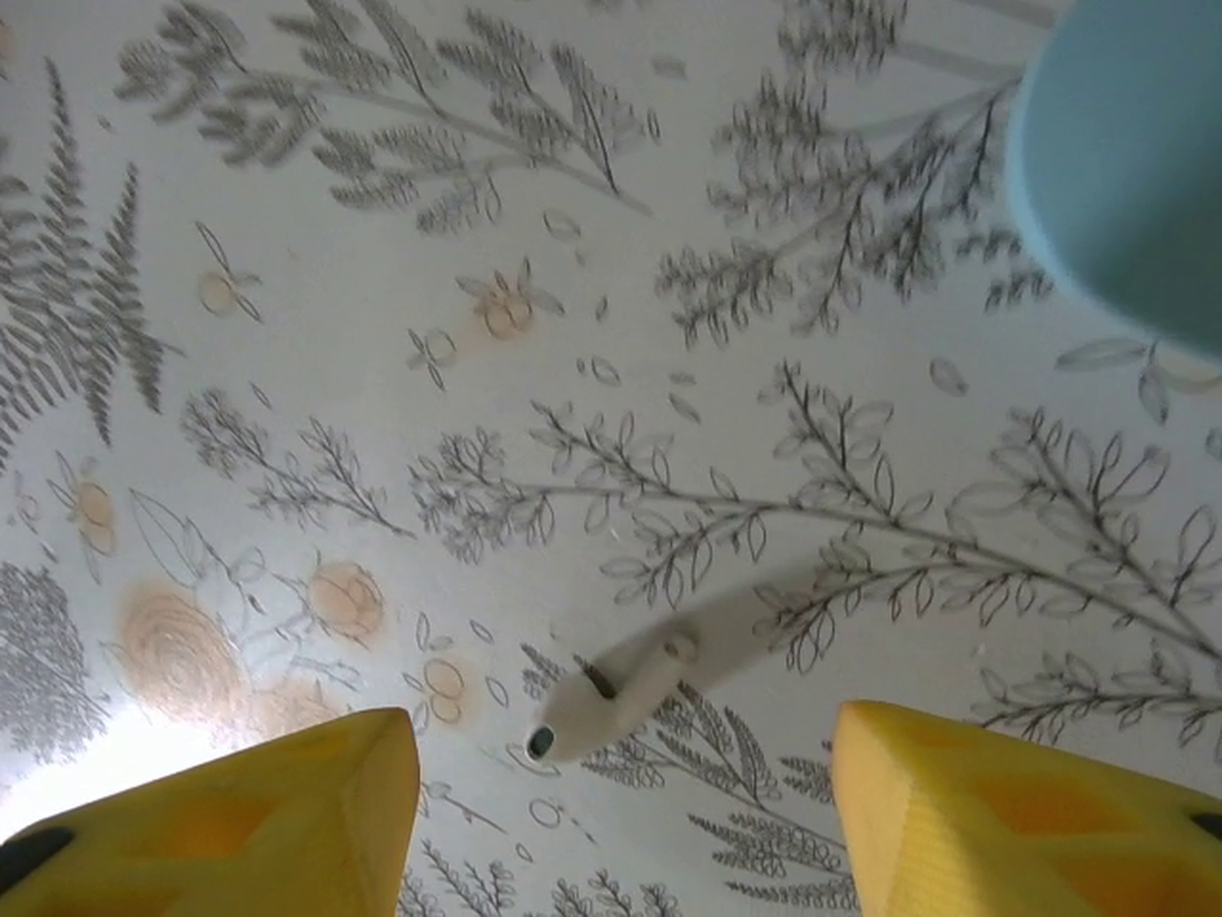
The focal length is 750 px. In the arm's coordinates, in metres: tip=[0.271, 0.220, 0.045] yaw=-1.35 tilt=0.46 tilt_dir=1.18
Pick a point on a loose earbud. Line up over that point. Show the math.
Loose earbud: at (608, 703)
Where the gripper would land: (697, 639)
Gap right in the picture ≈ -0.016 m
Gap up in the picture ≈ -0.014 m
Picture right, in the arm's axes = (cos(yaw), sin(yaw)) = (cos(-1.35), sin(-1.35)) = (0.219, -0.976)
Picture up, in the arm's axes = (-sin(yaw), cos(yaw)) = (0.976, 0.219)
Move = gap right · picture right + gap up · picture up = -0.016 · (0.219, -0.976) + (-0.014) · (0.976, 0.219) = (-0.017, 0.013) m
Target = tip + move = (0.271, 0.220) + (-0.017, 0.013) = (0.254, 0.233) m
Length of the move = √((-0.017)² + 0.013²) = 0.021 m
Lined up before moving (within 0.02 m)? 0.021 ≥ 0.02, so no
